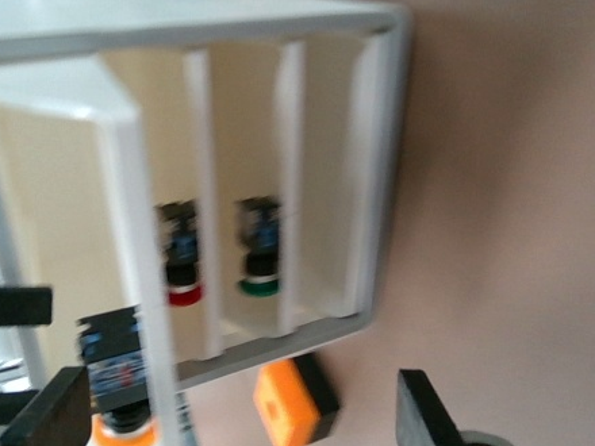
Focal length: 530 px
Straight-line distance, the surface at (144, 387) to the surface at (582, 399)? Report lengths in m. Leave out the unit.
0.249

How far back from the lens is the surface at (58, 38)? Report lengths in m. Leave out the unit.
0.266

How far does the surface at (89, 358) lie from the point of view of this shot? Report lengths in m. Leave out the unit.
0.289

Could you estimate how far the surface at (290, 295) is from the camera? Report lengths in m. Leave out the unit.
0.436

